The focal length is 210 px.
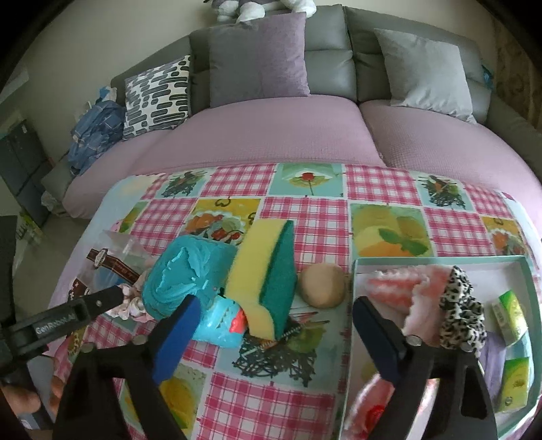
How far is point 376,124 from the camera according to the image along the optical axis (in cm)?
50.3

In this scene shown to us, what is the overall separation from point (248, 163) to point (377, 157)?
28.1 centimetres

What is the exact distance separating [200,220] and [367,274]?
0.25m

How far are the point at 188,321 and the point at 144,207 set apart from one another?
14.20 inches

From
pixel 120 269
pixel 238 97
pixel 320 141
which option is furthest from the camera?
pixel 238 97

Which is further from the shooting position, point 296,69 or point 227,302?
point 296,69

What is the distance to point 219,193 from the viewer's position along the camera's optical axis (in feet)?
1.11

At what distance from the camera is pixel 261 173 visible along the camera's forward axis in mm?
352

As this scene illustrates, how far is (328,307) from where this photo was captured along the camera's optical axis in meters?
0.20

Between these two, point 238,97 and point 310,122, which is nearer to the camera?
point 310,122

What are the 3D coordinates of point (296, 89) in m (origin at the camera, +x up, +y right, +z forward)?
(0.544, 0.080, 0.616)

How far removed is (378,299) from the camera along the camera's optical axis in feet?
0.61

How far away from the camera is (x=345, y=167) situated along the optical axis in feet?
1.08

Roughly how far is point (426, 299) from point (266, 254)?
0.468 ft

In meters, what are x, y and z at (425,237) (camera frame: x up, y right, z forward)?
(0.002, 0.201, 0.225)

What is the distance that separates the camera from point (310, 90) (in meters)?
0.69

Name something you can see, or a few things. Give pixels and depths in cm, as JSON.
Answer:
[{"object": "sponge", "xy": [268, 271], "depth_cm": 12.7}, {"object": "grey sofa", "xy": [339, 68], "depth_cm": 61.1}, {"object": "desk", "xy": [305, 217], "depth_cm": 27.8}]

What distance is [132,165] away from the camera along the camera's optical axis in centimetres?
58.6
